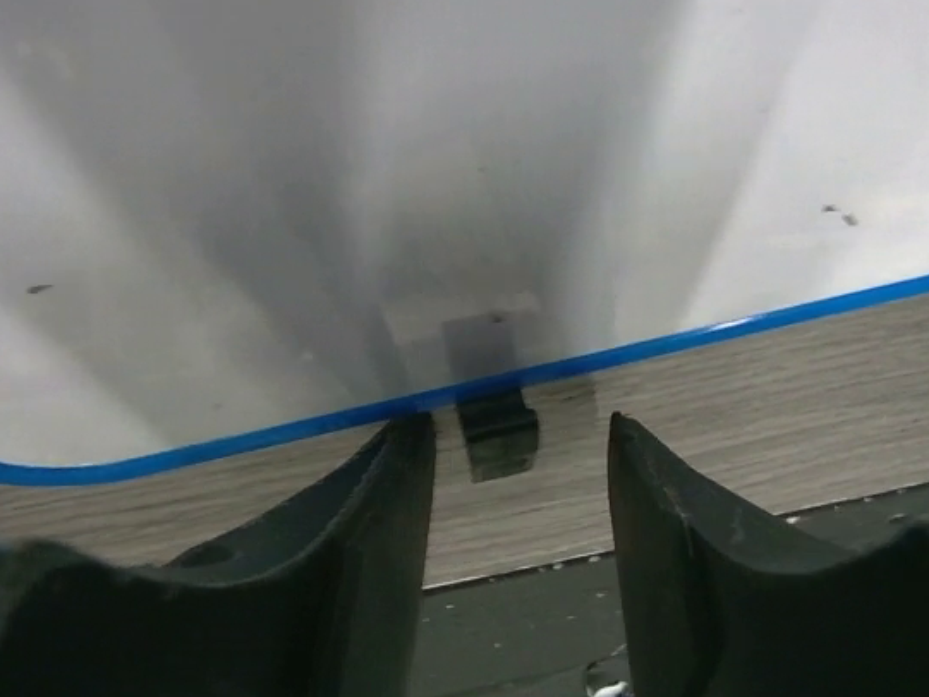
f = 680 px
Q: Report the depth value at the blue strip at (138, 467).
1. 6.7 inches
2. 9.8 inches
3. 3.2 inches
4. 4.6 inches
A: 4
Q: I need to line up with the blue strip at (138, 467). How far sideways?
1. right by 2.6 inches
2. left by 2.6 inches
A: 2
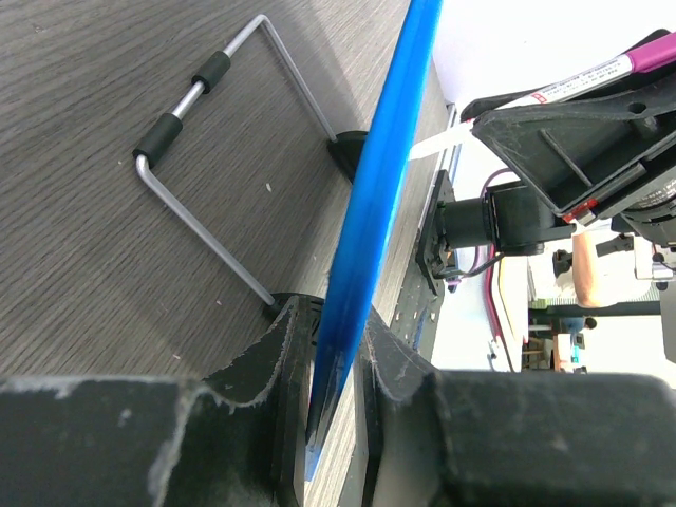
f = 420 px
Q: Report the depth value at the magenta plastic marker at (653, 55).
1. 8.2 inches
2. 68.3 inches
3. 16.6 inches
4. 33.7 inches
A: 1
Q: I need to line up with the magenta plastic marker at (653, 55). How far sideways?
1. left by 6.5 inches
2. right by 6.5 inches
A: 2
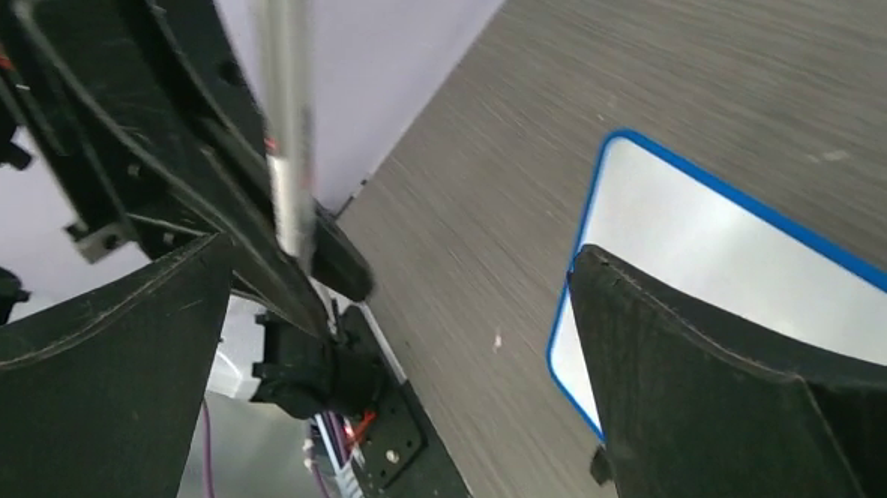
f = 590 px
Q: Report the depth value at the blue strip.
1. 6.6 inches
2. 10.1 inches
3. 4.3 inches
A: 2
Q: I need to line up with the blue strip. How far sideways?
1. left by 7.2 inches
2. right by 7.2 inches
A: 2
